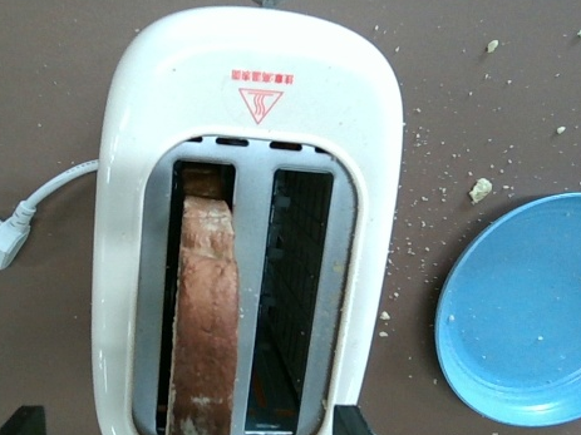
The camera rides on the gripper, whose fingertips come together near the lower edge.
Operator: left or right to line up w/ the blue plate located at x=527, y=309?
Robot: Right.
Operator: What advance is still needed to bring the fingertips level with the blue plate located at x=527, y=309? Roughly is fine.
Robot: 0.23m.
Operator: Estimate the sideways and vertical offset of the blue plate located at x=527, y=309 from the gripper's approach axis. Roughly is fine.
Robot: Right by 0.26m; down by 0.02m.
